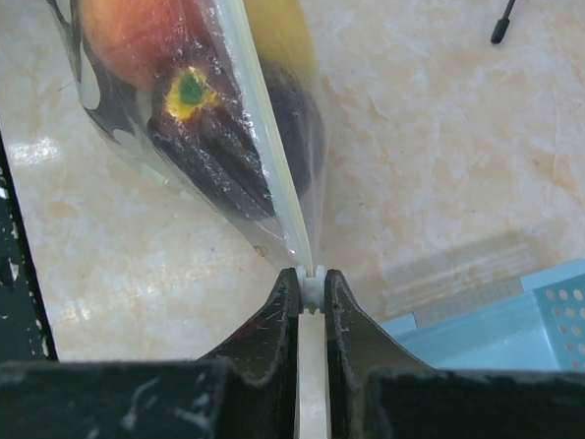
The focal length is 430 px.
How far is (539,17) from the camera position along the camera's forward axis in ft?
1.32

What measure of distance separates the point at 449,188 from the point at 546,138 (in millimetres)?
111

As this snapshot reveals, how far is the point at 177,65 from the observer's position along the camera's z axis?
17.0cm

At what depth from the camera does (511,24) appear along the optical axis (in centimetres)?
40.0

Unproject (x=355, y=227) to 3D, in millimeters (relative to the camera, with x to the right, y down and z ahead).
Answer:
(54, 7, 362)

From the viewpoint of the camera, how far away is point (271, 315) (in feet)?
0.33

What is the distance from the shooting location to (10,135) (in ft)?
1.19

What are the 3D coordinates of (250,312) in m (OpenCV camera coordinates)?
(-0.033, 0.075, 0.348)

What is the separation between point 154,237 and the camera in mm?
354

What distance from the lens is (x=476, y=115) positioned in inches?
15.06

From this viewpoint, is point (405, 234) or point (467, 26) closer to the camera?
point (405, 234)

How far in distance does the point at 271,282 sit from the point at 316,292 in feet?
0.75

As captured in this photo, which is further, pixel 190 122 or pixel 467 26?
pixel 467 26

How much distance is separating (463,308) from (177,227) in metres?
0.23

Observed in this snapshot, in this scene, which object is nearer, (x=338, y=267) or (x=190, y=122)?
(x=190, y=122)

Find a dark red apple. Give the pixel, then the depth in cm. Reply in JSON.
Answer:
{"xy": [215, 138], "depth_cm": 16.7}

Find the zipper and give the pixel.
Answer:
[256,129]

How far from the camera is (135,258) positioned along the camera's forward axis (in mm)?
351

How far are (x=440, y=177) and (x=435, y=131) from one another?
0.04m
